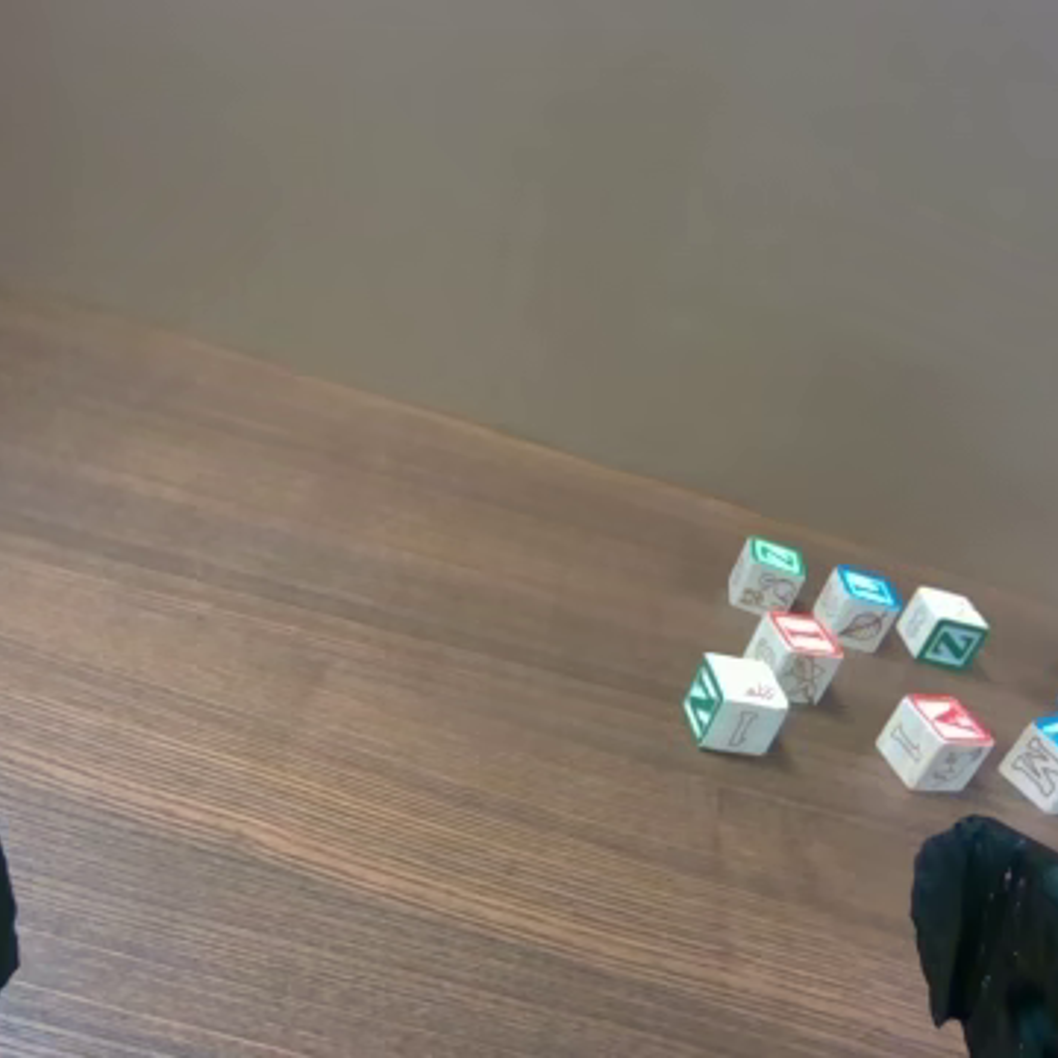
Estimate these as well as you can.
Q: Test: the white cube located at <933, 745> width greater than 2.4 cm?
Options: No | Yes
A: Yes
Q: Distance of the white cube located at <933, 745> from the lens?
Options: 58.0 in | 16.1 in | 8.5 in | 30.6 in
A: 16.1 in
